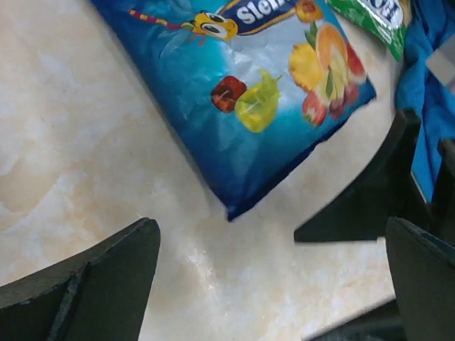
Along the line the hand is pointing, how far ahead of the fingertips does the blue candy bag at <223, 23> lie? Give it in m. 0.185 m
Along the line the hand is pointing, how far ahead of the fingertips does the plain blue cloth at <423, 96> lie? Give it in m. 0.270 m
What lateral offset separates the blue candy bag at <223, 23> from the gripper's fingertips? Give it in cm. left: 3.5 cm
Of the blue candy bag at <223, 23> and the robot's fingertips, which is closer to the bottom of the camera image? the robot's fingertips
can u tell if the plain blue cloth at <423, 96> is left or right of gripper right
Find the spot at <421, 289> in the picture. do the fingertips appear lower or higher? higher
